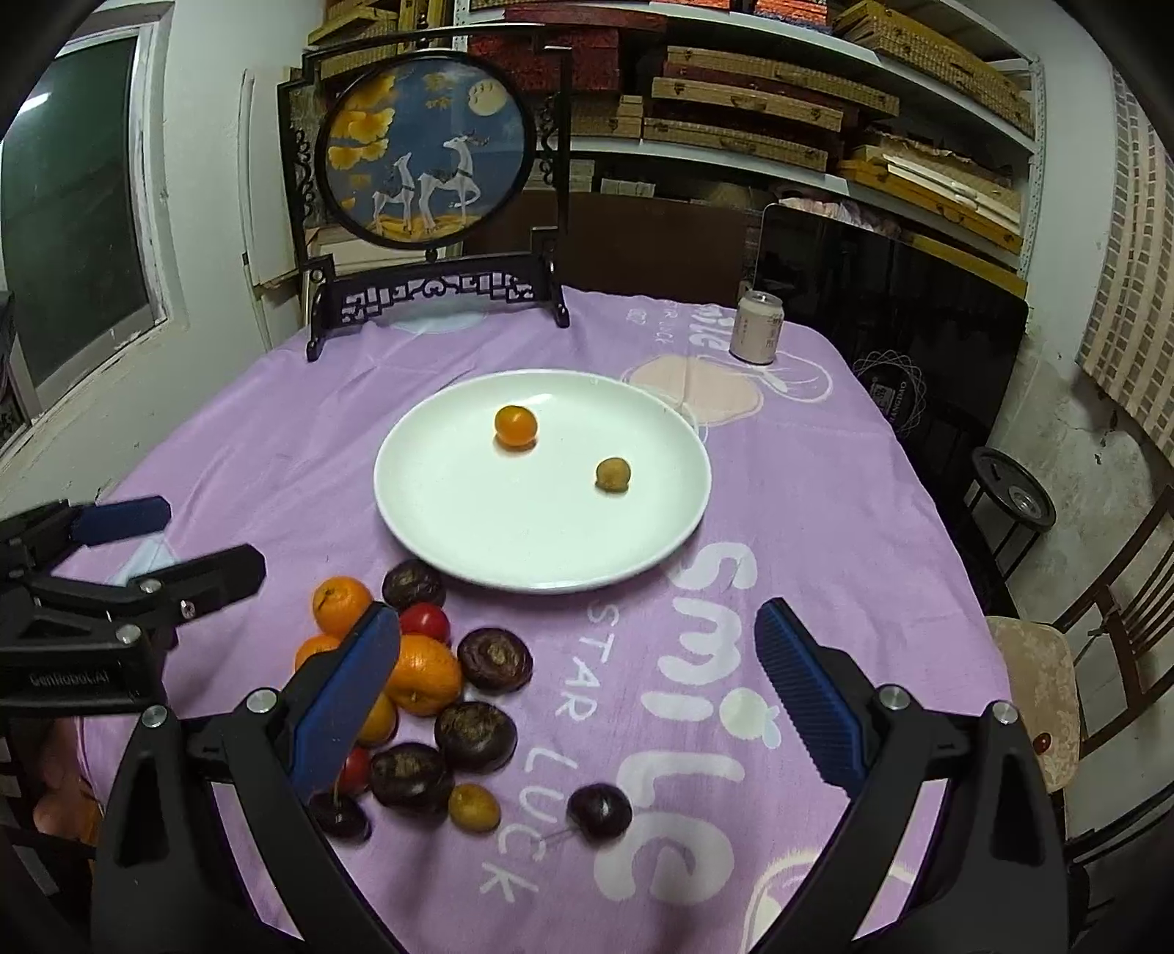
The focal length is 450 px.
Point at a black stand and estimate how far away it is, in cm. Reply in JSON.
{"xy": [426, 147], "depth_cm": 46.2}
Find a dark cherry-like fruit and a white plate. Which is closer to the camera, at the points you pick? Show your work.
Dark cherry-like fruit: pixel (600, 812), depth ≈ 16.2 cm
White plate: pixel (441, 529), depth ≈ 31.2 cm
Depths: 16.2 < 31.2
Closer: dark cherry-like fruit
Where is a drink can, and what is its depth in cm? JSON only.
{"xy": [758, 327], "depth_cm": 53.3}
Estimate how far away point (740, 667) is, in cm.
24.0
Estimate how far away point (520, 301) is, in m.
0.669
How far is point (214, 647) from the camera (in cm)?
21.5
